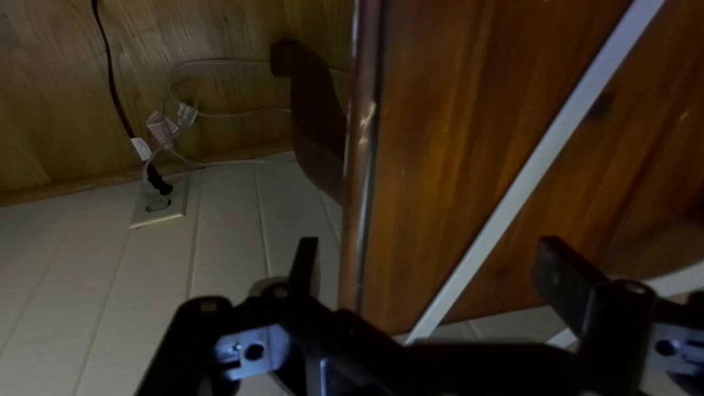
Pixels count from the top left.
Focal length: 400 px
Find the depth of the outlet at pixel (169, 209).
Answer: 0.532 m
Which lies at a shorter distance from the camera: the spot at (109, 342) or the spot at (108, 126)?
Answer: The spot at (109, 342)
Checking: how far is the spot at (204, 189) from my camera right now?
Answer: 0.576 m
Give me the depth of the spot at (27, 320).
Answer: 0.397 m
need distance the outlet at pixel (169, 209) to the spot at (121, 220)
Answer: 0.063 m
